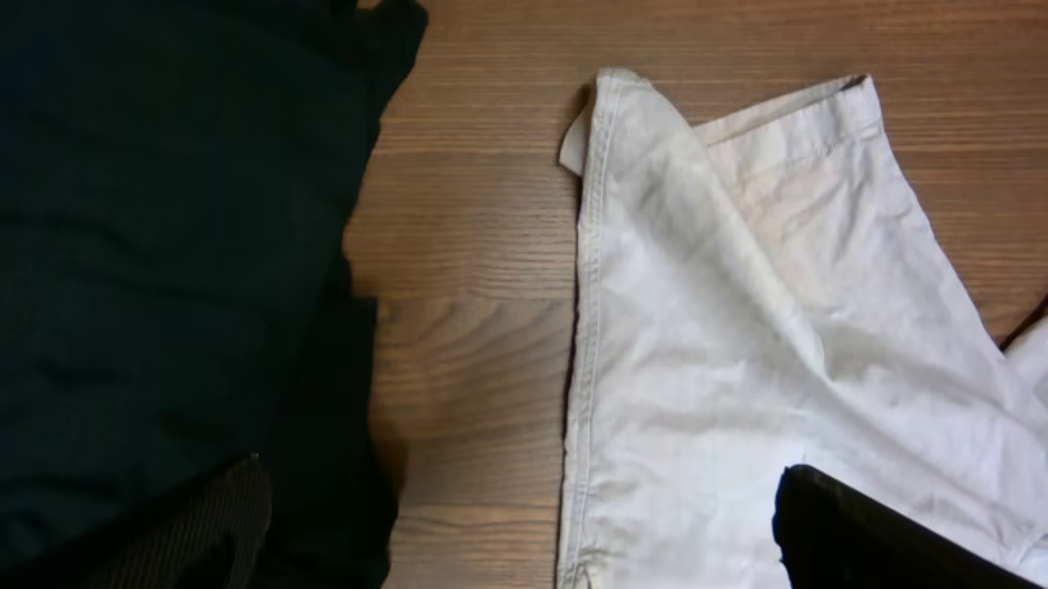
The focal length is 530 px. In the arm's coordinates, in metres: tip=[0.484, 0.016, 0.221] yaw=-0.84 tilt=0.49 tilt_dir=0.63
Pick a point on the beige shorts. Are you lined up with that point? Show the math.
Beige shorts: pixel (783, 344)
Going straight down, the gripper lands at: (503, 363)
Error right in the picture: about 0.174 m
Error up in the picture: about 0.012 m
Picture right, in the arm's axes = (cos(yaw), sin(yaw)) = (cos(-0.84), sin(-0.84)) = (0.667, -0.745)
Picture up, in the arm's axes = (-sin(yaw), cos(yaw)) = (0.745, 0.667)
Move = error right * picture right + error up * picture up = 0.174 * (0.667, -0.745) + 0.012 * (0.745, 0.667) = (0.125, -0.122) m
Target = tip + move = (0.484, 0.016) + (0.125, -0.122) = (0.609, -0.106) m
Distance to move = sqrt(0.125^2 + (-0.122)^2) = 0.175 m
Lined up (within 0.02 m)? 0.175 >= 0.02, so no
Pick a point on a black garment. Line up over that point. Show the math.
Black garment: pixel (190, 108)
Going straight down, the gripper lands at: (503, 363)
Error right in the picture: about -0.173 m
Error up in the picture: about 0.140 m
Picture right, in the arm's axes = (cos(yaw), sin(yaw)) = (cos(-0.84), sin(-0.84)) = (0.667, -0.745)
Picture up, in the arm's axes = (-sin(yaw), cos(yaw)) = (0.745, 0.667)
Move = error right * picture right + error up * picture up = -0.173 * (0.667, -0.745) + 0.140 * (0.745, 0.667) = (-0.011, 0.222) m
Target = tip + move = (0.484, 0.016) + (-0.011, 0.222) = (0.473, 0.238) m
Distance to move = sqrt((-0.011)^2 + 0.222^2) = 0.222 m
Lined up before the move (within 0.02 m)? 0.222 >= 0.02, so no
